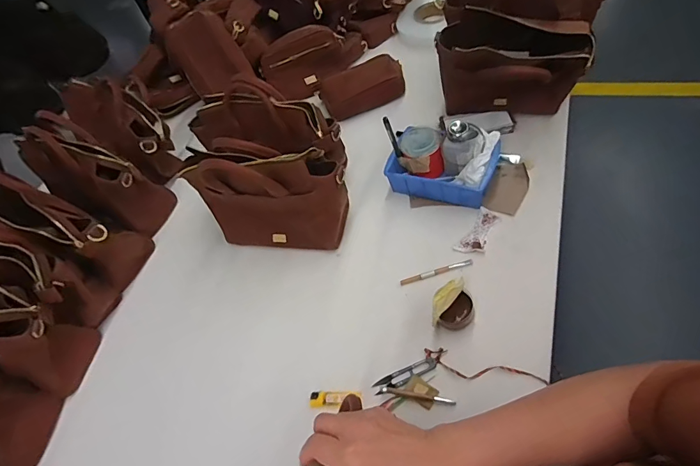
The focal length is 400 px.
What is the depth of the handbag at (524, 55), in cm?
78.7
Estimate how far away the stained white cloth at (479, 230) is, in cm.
72.4
